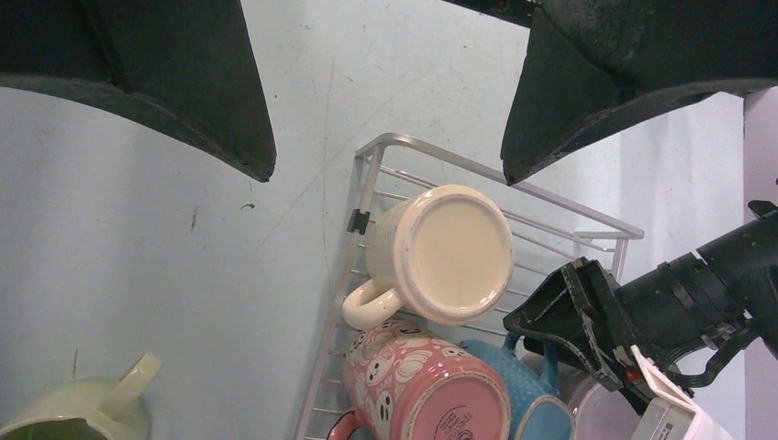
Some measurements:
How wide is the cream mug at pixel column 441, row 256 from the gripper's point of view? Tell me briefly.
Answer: Somewhere near 11.6 cm.
